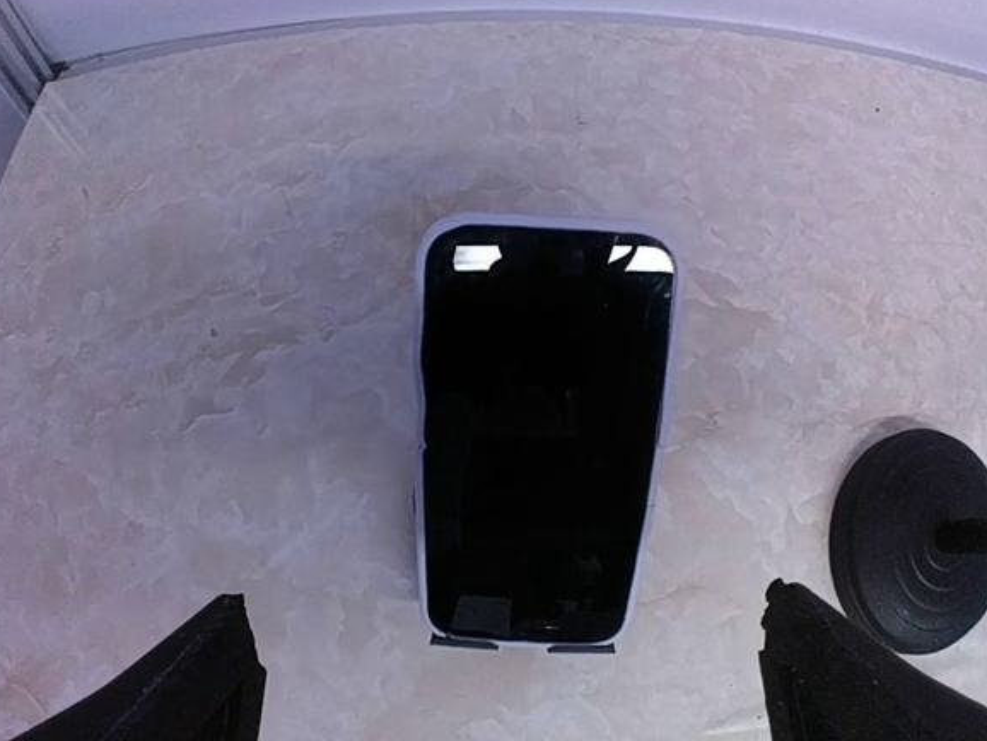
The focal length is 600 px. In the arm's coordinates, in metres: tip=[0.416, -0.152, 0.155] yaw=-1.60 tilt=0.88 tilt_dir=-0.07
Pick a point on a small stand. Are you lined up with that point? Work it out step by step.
Small stand: at (922, 535)
Where the gripper would land if lowered straight down: (494, 611)
Error right in the image ≈ 0.197 m
Error up in the image ≈ 0.011 m
Image right, in the arm's axes = (cos(yaw), sin(yaw)) = (cos(-1.60), sin(-1.60)) = (-0.029, -1.000)
Image up, in the arm's axes = (-sin(yaw), cos(yaw)) = (1.000, -0.029)
Move = error right × image right + error up × image up = 0.197 × (-0.029, -1.000) + 0.011 × (1.000, -0.029) = (0.005, -0.197) m
Target = tip + move = (0.416, -0.152) + (0.005, -0.197) = (0.421, -0.349) m
Length of the move = √(0.005² + (-0.197)²) = 0.197 m
Lined up (within 0.02 m)? 0.197 ≥ 0.02, so no
